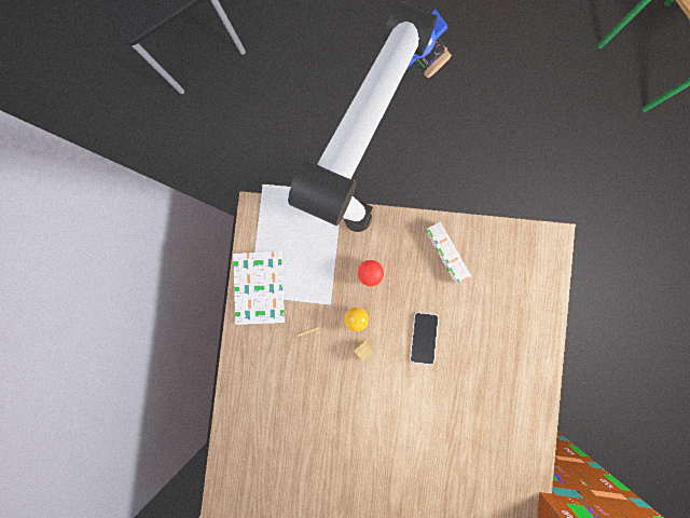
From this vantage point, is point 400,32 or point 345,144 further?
point 400,32

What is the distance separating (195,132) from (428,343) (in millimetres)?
1626

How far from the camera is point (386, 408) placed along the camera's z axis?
1.18 meters

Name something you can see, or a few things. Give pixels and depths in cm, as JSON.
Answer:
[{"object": "phone", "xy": [424, 338], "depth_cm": 117.4}, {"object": "box", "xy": [447, 253], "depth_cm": 115.1}, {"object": "book", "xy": [259, 288], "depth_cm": 120.2}]

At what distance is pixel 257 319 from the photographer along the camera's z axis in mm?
1198

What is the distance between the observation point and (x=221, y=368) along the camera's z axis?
3.980 ft

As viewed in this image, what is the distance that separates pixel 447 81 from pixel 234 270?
4.864 ft

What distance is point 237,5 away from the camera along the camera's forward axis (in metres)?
2.07

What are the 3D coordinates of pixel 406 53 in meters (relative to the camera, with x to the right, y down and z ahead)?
(0.098, -0.326, 0.627)

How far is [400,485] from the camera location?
45.94 inches

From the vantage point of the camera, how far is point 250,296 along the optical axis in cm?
120.2

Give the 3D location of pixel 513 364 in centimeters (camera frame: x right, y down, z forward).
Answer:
(49.8, 31.0, 116.4)

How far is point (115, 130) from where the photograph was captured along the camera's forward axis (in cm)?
207.5

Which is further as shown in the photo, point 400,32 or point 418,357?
point 418,357

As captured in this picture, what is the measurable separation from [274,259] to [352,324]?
308 millimetres

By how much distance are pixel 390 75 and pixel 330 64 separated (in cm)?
160.5

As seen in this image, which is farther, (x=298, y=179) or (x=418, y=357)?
(x=418, y=357)

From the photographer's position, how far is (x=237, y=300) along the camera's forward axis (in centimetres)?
120.4
